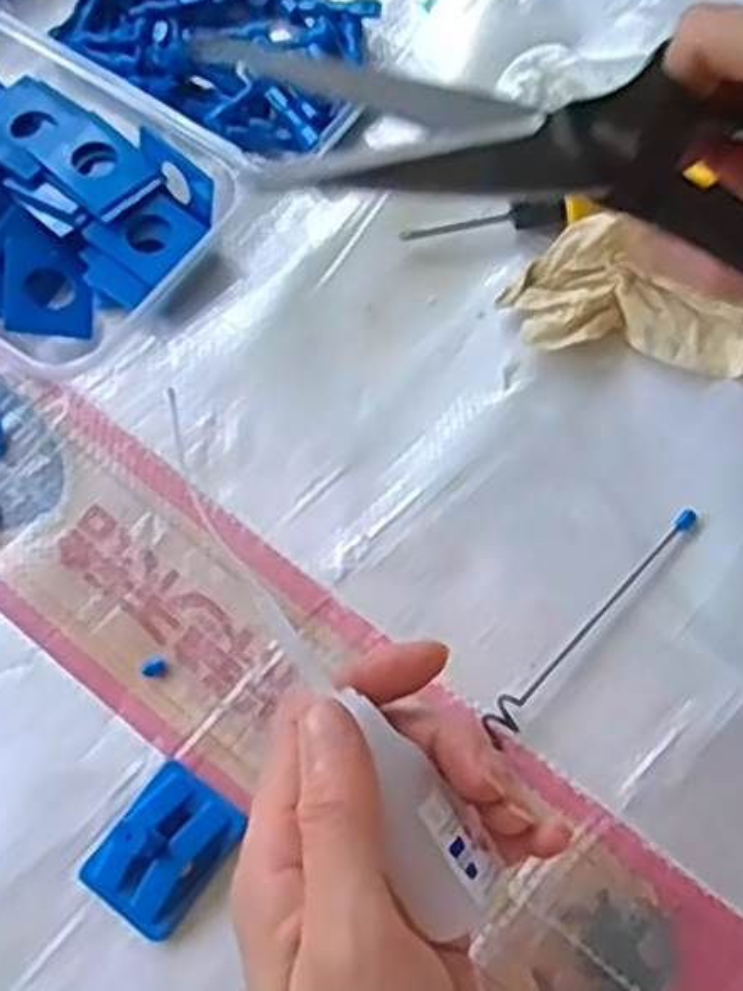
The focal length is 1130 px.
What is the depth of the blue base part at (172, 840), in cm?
35.2
